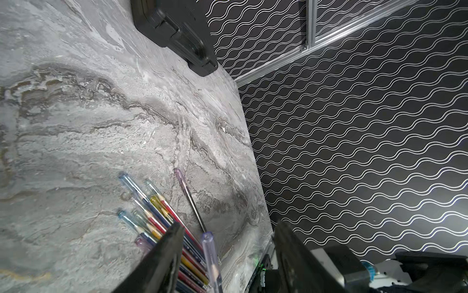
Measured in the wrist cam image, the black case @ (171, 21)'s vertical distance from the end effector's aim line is 133 mm up.
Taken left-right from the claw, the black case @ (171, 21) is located 111 mm to the left.
